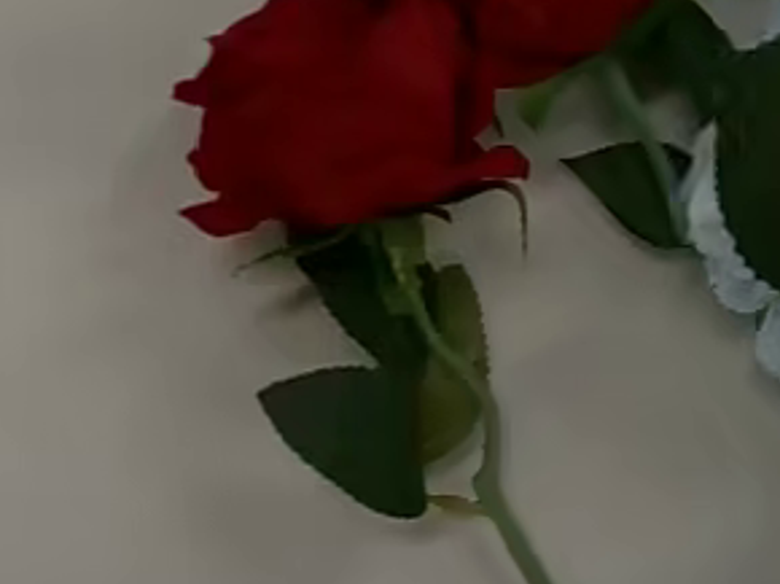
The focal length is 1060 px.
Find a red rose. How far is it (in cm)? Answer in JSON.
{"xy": [345, 98], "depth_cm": 25.0}
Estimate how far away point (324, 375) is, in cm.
26.3
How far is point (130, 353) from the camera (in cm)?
28.5
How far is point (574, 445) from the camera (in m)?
0.313
